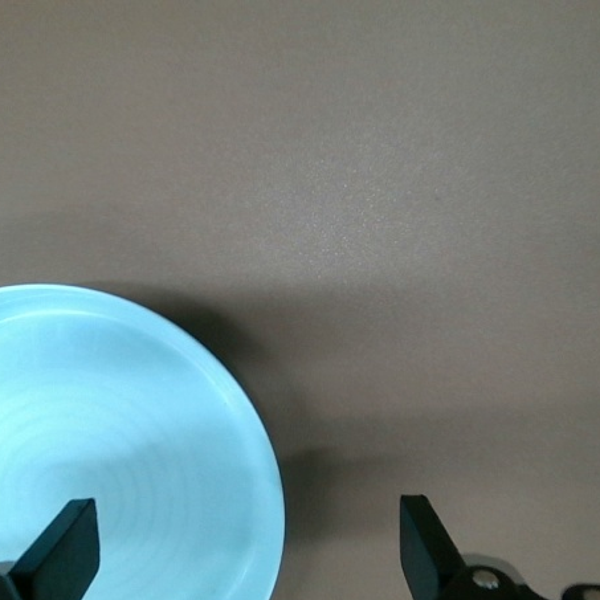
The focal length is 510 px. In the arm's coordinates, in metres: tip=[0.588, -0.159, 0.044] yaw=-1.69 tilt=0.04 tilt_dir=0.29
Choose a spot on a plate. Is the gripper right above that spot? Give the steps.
Plate: pixel (54, 450)
Where the gripper would land: (257, 454)
Offset right in the picture ≈ -0.088 m
Offset up in the picture ≈ 0.001 m
Picture right, in the arm's axes = (cos(yaw), sin(yaw)) = (cos(-1.69), sin(-1.69)) = (-0.119, -0.993)
Picture up, in the arm's axes = (-sin(yaw), cos(yaw)) = (0.993, -0.119)
Move = offset right * picture right + offset up * picture up = -0.088 * (-0.119, -0.993) + 0.001 * (0.993, -0.119) = (0.011, 0.087) m
New position = tip + move = (0.588, -0.159) + (0.011, 0.087) = (0.599, -0.072) m
Length of the move = sqrt(0.011^2 + 0.087^2) = 0.088 m
Lined up (within 0.02 m)? 0.088 >= 0.02, so no
